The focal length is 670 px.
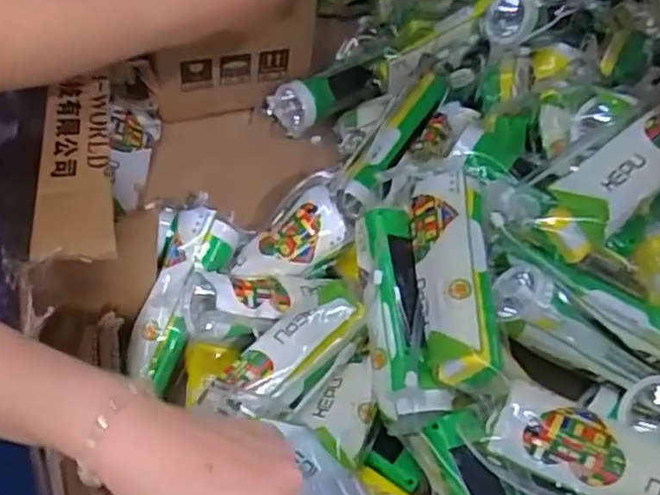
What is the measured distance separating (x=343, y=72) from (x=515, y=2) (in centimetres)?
18.4

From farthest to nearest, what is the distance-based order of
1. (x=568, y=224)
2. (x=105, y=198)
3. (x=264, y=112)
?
(x=264, y=112)
(x=568, y=224)
(x=105, y=198)

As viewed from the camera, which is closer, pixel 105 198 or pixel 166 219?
pixel 105 198

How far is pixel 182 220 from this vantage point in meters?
0.567

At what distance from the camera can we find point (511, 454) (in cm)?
47.5

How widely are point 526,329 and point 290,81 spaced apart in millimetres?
374

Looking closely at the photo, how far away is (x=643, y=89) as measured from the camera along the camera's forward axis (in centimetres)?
59.7

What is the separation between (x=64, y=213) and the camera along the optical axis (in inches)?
17.32

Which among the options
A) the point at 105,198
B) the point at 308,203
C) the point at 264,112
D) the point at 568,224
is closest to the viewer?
the point at 105,198

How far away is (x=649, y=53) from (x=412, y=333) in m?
0.331

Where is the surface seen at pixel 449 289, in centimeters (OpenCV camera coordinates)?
(8.5, 3.1, 49.6)

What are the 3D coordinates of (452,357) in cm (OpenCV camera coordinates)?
(8.4, 7.7, 47.6)

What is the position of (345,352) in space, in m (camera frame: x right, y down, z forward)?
(0.011, 0.082, 0.520)

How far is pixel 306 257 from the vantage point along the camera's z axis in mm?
585

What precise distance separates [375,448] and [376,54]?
0.431 meters

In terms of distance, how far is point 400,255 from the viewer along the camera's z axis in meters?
0.544

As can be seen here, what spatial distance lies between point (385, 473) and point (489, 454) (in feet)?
0.286

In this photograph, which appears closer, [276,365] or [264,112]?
[276,365]

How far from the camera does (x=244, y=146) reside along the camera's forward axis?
30.74 inches

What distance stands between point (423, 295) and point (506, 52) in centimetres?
31.6

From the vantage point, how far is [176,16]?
1.522 feet

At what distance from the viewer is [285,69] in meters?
0.758

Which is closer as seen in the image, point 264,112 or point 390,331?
point 390,331
